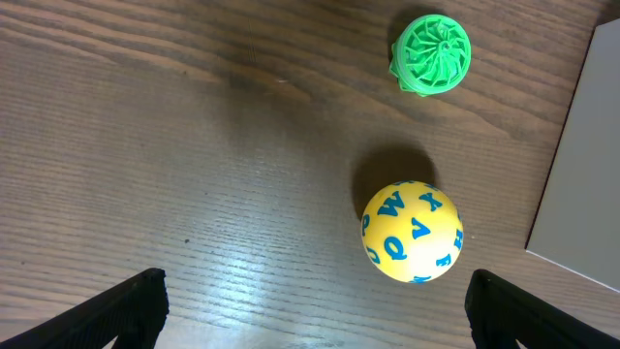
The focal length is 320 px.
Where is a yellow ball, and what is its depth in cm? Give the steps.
Location: (412, 226)
Endpoints: (393, 184), (431, 279)
Apparent size = sqrt((431 - 393)^2 + (279 - 184)^2) = 102 px
True size: about 6.1 cm
Depth = focal length * true size / apparent size = 320 * 6.1 / 102 = 19.1 cm
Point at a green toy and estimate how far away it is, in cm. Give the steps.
Location: (431, 48)
Endpoints: (393, 55), (470, 55)
Apparent size = 470 - 393 = 77 px
True size: about 5.1 cm
Depth = focal length * true size / apparent size = 320 * 5.1 / 77 = 21.2 cm
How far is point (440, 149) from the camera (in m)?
0.242
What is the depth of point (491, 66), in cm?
24.0
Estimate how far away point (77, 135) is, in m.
0.214
